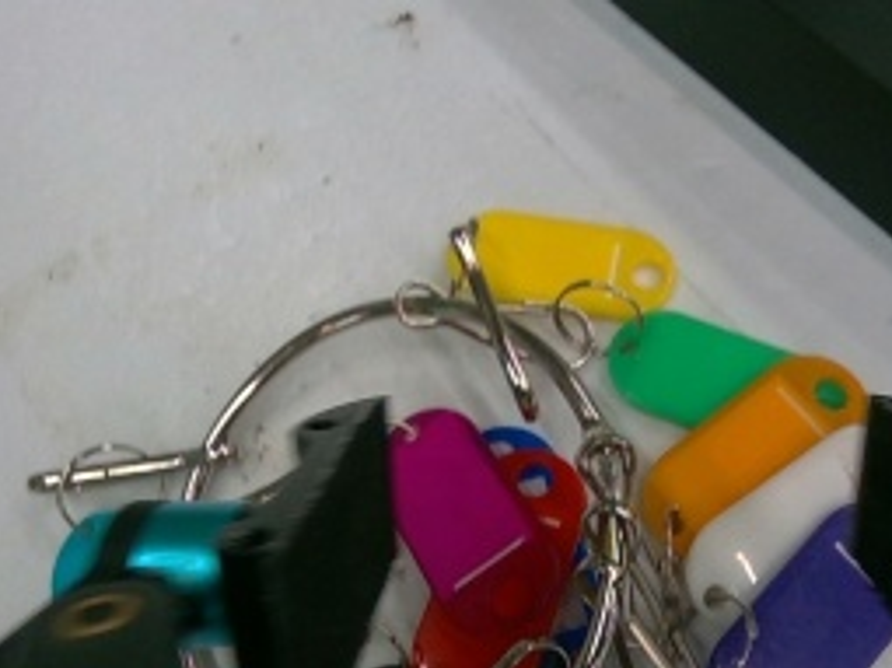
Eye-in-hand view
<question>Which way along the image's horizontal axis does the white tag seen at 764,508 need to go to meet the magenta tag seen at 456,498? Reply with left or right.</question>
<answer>left</answer>
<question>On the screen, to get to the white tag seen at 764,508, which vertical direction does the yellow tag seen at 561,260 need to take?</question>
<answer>down</answer>
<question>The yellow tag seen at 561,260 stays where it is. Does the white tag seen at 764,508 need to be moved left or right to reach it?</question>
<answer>left</answer>
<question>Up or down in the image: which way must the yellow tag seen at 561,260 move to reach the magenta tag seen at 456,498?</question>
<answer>down</answer>
